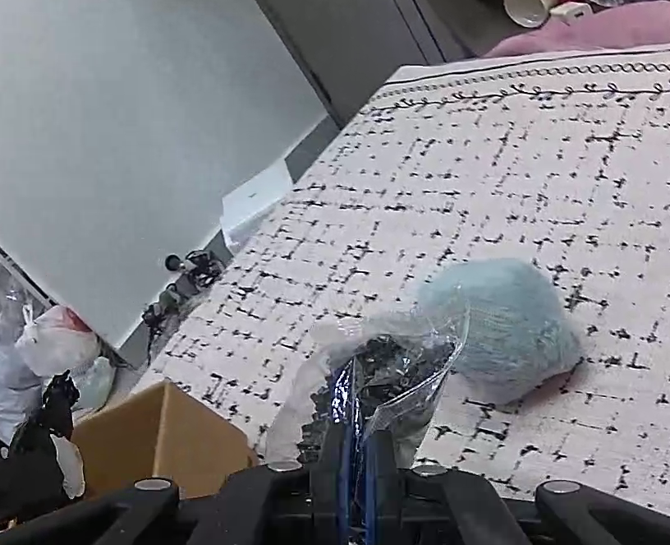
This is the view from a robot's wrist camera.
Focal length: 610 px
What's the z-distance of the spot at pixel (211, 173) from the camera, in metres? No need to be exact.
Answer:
Its depth is about 1.60 m.
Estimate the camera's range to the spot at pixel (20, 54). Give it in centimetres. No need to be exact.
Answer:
124 cm from the camera.
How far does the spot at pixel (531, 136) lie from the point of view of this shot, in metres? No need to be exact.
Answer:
I'd say 0.48 m.
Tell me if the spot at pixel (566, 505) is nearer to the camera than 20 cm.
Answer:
Yes.
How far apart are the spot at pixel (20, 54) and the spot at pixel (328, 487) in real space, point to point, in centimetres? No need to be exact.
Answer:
roughly 147 cm
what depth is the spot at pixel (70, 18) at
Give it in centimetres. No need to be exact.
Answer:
That's 129 cm.
